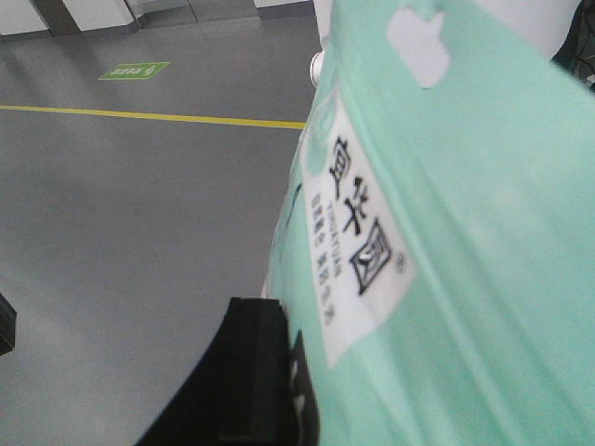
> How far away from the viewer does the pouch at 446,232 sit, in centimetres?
9.1 centimetres
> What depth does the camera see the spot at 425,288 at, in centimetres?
9.0 centimetres
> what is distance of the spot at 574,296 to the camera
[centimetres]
7.7 centimetres
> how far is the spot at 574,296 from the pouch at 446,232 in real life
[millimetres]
24 millimetres
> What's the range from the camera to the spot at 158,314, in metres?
1.544 metres
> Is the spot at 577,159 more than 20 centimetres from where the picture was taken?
No
